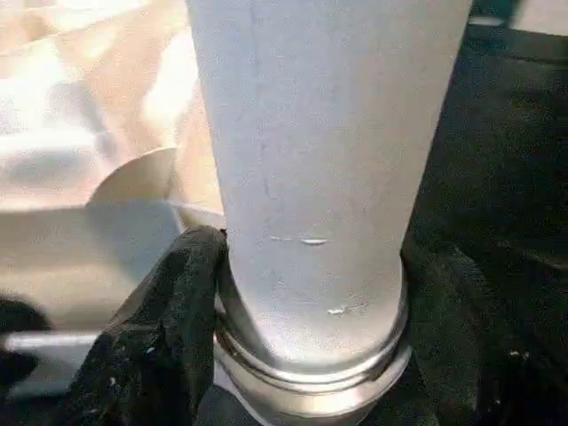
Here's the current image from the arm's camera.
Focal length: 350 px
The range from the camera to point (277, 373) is 8.9 centimeters.
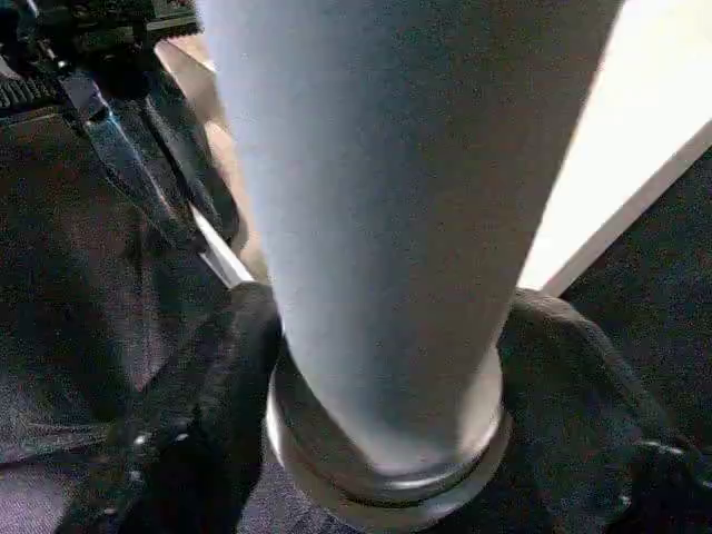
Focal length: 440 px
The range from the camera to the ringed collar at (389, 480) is 9.3 centimeters.
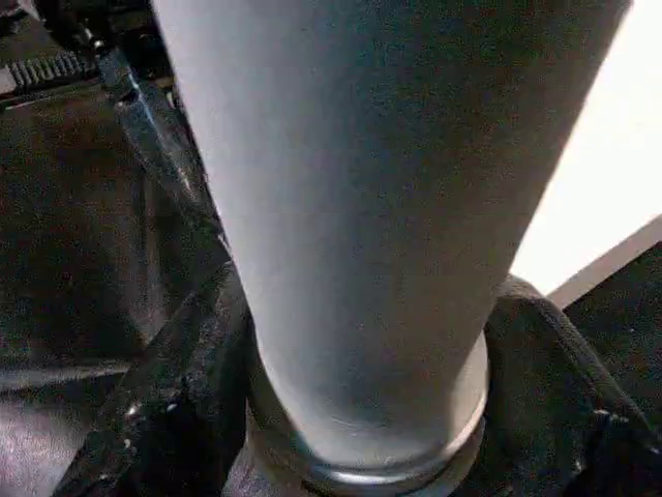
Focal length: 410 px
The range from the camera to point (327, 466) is 8.1 centimeters.
